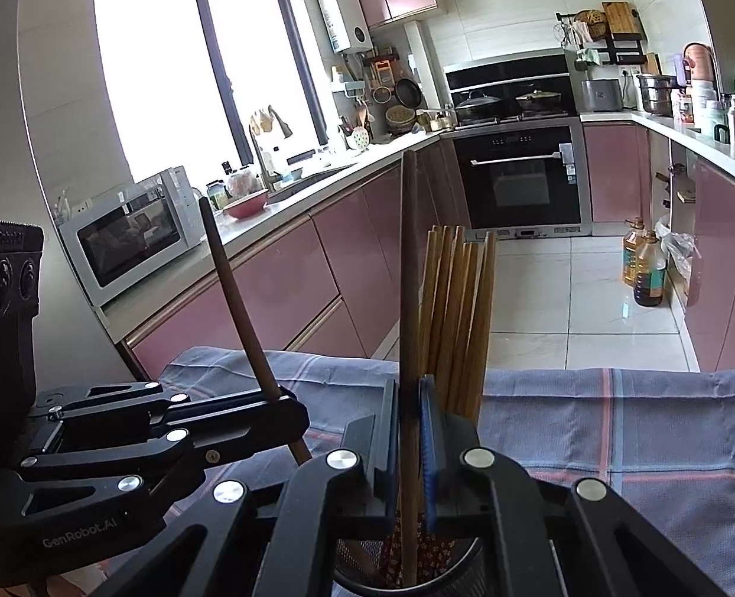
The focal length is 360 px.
Operator: How far into the scene is the spot at pixel (575, 260), counting from the camera?
Robot: 1.82 m
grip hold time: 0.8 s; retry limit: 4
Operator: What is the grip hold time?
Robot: 0.8 s
Operator: Estimate, in the real 3D scene, the distance from the spot at pixel (448, 144) to the holder at (421, 596).
Robot: 2.35 m
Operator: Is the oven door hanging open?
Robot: No, the oven door is closed.
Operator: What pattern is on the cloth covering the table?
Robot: Plaid with coloured stripes
Operator: For this image, determine the depth of the spot at pixel (178, 43).
Robot: 1.27 m
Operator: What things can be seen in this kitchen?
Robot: There are chopsticks in a mesh holder, black grippers, a tablecloth, a microwave, a sink, an oven, a stove with pans, pink cabinets and bottles on the floor.
Operator: What is the distance between the camera and the holder at (421, 596)?
Robot: 0.11 m
